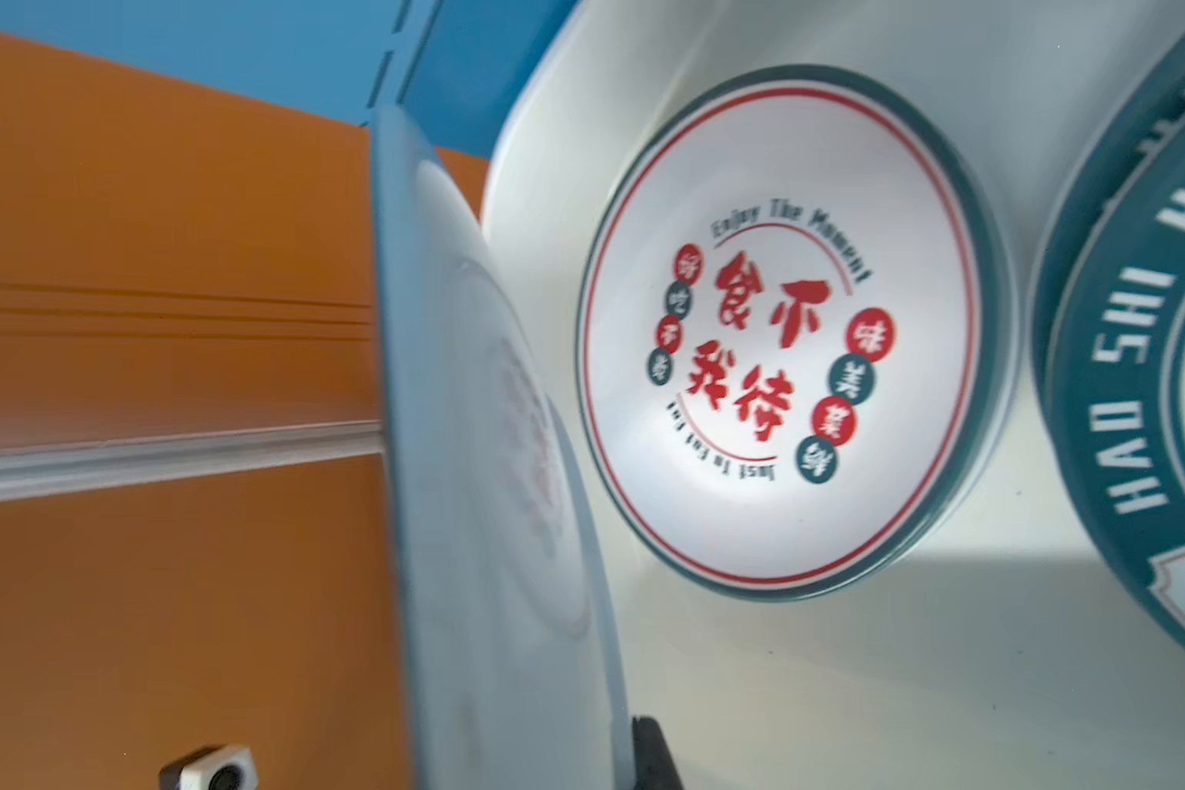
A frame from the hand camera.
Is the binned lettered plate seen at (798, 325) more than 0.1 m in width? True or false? True
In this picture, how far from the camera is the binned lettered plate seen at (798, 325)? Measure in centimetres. It's about 21.3 cm away.
